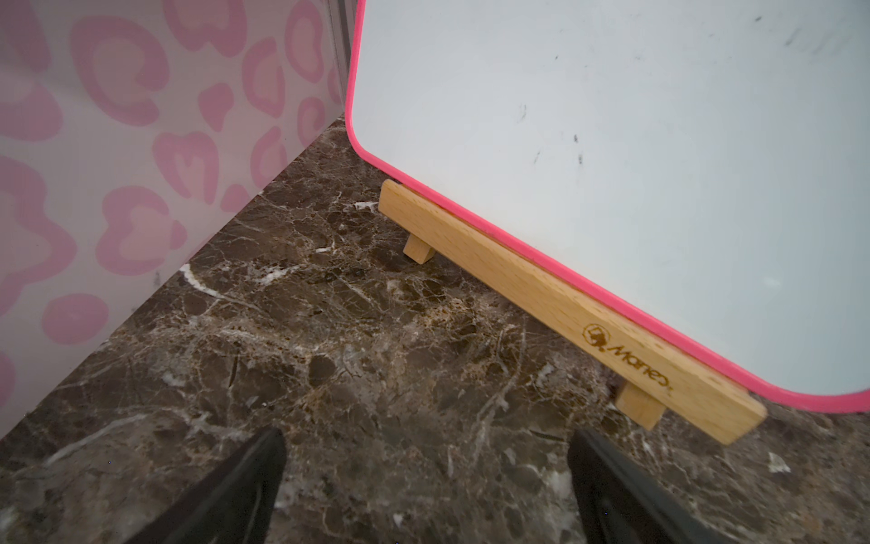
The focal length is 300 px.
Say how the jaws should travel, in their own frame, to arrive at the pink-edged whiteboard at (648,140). right 77 mm, then up 78 mm, then forward 50 mm
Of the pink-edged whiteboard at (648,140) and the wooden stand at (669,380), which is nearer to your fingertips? wooden stand
